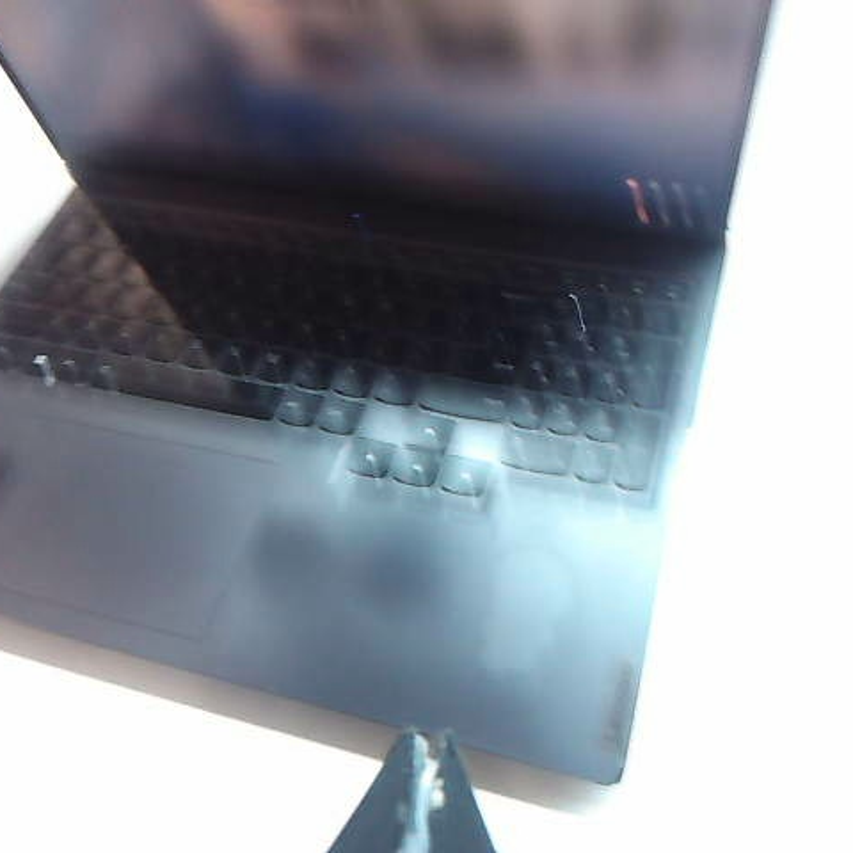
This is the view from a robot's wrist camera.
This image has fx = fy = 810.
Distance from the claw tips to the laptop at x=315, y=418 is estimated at 264 mm.
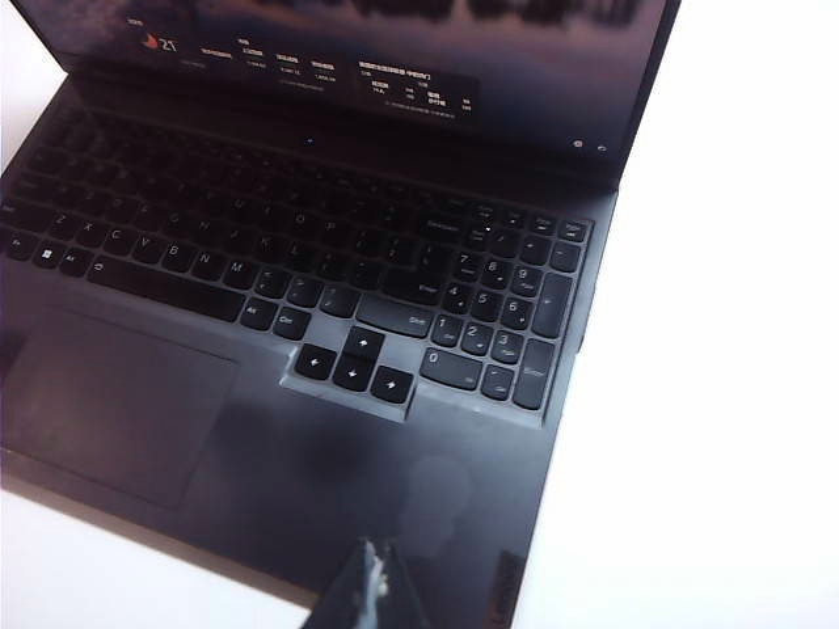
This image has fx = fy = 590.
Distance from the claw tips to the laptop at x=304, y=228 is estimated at 258 mm.
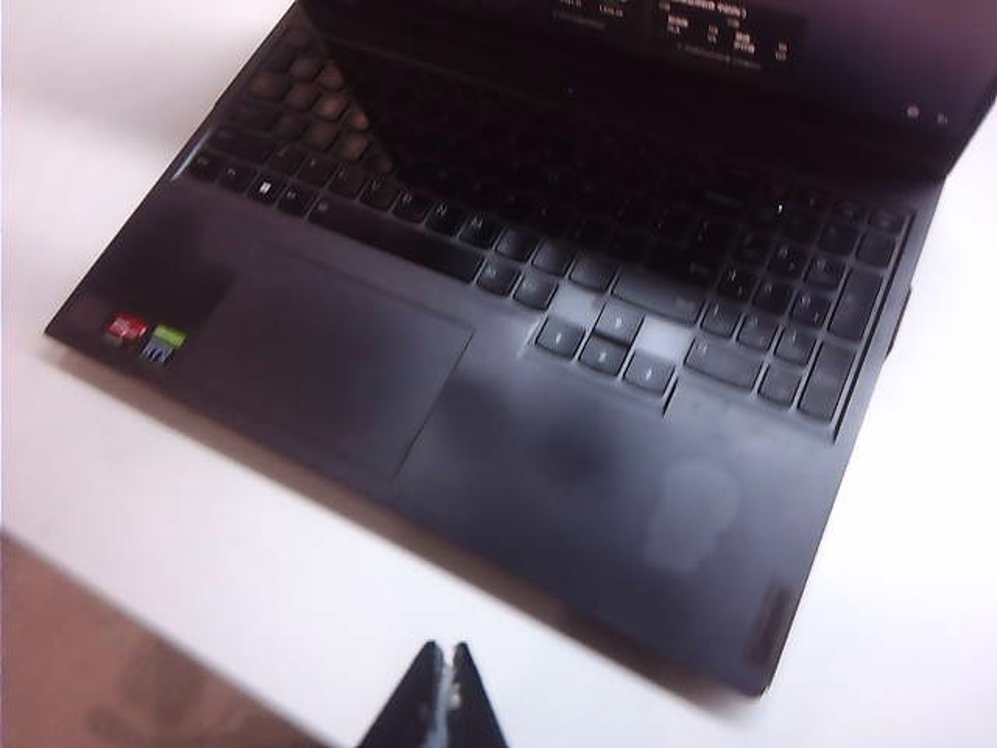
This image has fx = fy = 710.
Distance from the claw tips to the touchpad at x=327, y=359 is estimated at 237 mm.
